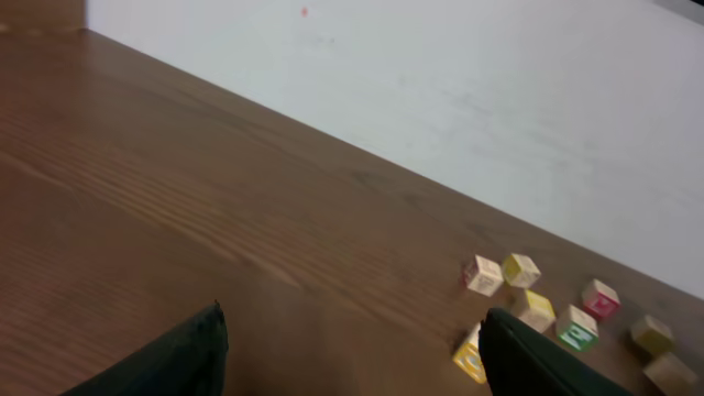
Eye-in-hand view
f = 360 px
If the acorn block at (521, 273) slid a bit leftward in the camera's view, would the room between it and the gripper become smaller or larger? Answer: smaller
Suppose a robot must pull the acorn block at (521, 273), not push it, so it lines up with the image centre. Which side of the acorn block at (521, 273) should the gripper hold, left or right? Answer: left
